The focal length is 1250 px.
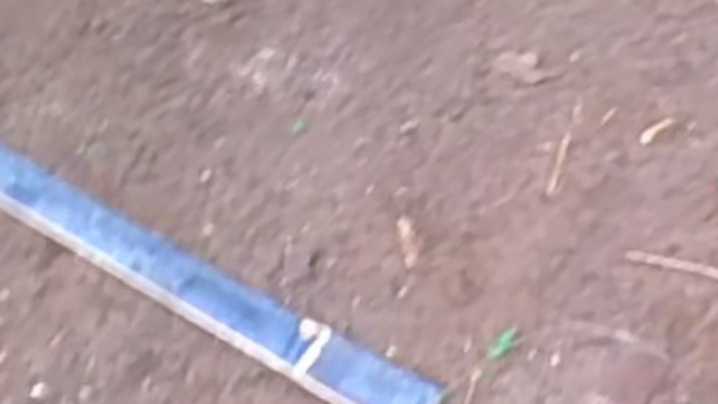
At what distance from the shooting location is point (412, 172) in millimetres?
841

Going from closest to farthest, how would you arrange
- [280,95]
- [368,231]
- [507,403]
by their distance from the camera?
[507,403] → [368,231] → [280,95]

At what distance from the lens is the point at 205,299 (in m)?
0.744

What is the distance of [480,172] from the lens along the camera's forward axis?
2.774 ft

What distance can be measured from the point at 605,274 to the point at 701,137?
0.149 metres

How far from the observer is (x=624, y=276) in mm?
781

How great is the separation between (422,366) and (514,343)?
56 mm

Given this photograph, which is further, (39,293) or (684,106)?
(684,106)

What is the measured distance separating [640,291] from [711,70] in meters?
0.234

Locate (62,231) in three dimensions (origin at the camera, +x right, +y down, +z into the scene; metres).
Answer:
(-0.187, 0.019, 0.780)

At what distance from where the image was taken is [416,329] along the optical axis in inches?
29.51

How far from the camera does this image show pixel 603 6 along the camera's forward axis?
97.7 cm

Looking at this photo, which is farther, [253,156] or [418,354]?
[253,156]

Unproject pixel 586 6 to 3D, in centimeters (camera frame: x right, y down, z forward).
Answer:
(17.5, -15.1, 97.7)

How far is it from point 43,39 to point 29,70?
4.4 cm

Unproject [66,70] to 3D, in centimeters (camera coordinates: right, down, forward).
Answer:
(-21.2, -9.5, 89.6)

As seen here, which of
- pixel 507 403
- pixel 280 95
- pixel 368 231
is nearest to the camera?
pixel 507 403

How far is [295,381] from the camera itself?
714 mm

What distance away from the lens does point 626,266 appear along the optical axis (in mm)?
787

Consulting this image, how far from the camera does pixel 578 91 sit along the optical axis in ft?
2.958

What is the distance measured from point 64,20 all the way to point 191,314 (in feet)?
1.027

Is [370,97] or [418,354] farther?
[370,97]

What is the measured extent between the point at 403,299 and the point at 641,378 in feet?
0.809
